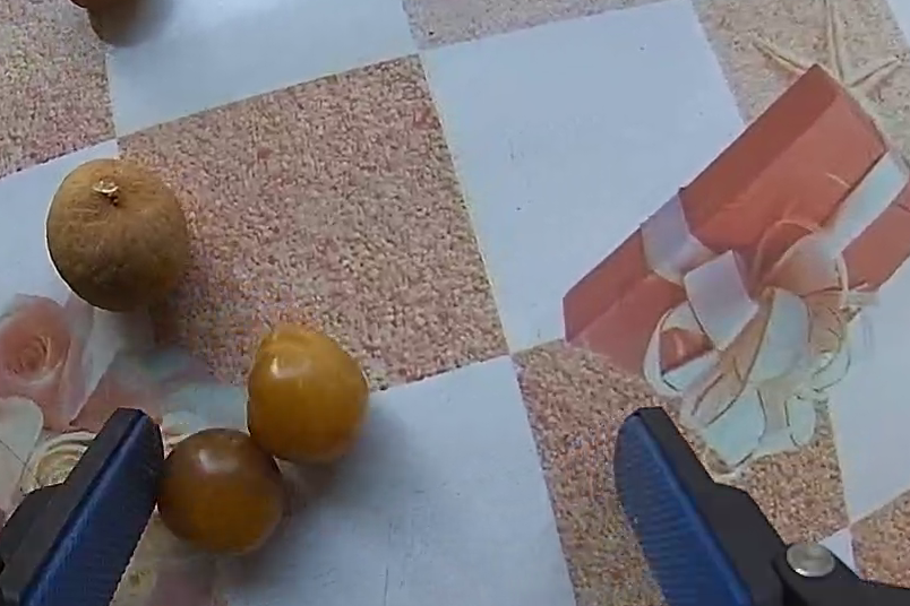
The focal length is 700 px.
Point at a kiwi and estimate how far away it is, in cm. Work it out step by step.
Position in the image: (120, 243)
Opposite edges: (118, 159), (118, 310)
Size in pixels = 310 - 159 = 151 px
Real size ≈ 2.6 cm
Distance = focal length × real size / size in pixels = 700 × 2.6 / 151 = 12.1 cm
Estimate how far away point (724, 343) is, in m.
0.129
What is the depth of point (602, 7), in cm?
14.4
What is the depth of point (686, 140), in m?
0.138
